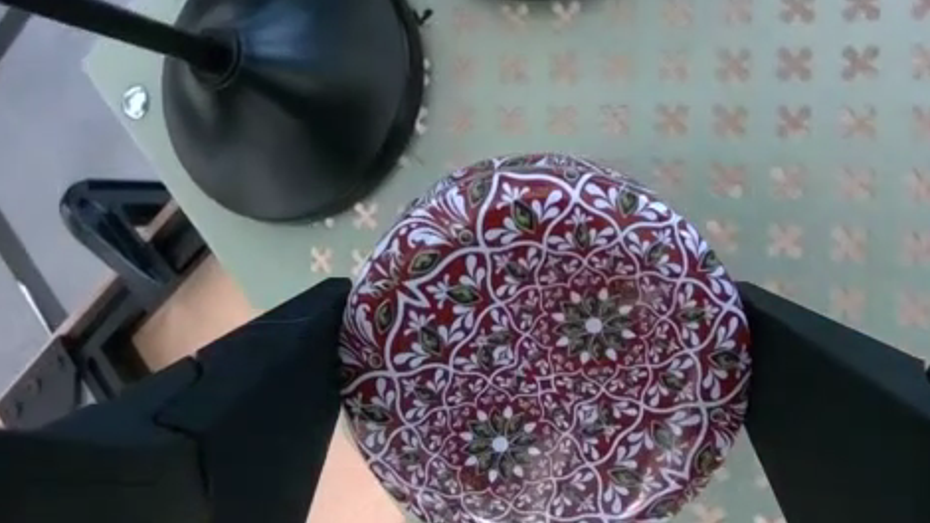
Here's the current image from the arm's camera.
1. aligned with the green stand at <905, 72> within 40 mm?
no
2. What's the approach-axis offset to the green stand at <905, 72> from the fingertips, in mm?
~19 mm
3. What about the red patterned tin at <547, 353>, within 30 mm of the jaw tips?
yes
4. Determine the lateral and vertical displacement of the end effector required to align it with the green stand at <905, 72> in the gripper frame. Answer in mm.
right by 67 mm, then up by 37 mm
